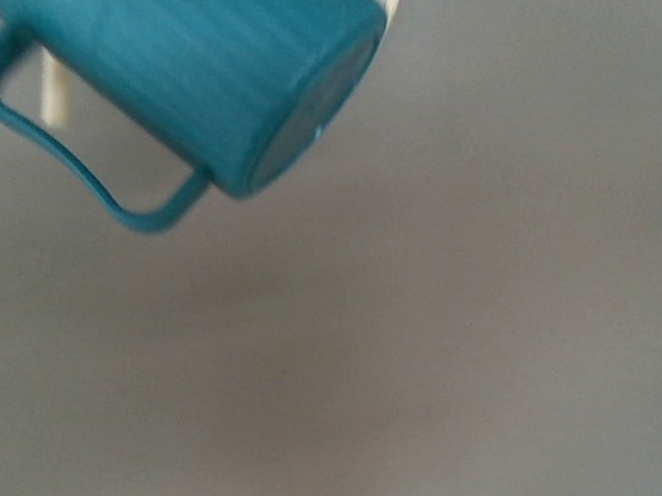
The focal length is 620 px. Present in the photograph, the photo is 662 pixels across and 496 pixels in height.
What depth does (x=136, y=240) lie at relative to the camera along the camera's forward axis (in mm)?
452

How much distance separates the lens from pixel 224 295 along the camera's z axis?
0.48m

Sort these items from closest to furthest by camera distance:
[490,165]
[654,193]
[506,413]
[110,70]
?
[110,70] → [490,165] → [654,193] → [506,413]

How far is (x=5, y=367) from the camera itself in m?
0.46

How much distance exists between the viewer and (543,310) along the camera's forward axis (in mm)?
536

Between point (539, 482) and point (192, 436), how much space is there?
0.35 metres

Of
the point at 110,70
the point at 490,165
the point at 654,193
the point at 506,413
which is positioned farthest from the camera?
the point at 506,413

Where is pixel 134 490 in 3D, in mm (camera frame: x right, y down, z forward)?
(-173, 213, 520)

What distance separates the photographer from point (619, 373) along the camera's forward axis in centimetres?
57.4

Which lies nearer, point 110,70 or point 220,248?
point 110,70

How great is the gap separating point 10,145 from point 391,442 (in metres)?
0.39

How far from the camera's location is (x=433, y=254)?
499 millimetres

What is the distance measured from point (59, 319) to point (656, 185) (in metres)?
0.49

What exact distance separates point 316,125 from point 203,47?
52 millimetres

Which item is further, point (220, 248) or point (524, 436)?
point (524, 436)

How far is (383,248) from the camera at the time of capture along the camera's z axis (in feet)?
1.61

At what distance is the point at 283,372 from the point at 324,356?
0.04 metres

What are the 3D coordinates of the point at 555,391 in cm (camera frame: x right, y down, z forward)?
(20.8, 13.3, 56.7)

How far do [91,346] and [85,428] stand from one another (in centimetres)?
7.6

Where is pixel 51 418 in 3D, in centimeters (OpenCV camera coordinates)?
(-22.7, 13.8, 48.4)

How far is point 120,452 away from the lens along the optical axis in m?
0.51

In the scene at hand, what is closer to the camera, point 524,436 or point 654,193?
point 654,193

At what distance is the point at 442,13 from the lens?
1.454 ft
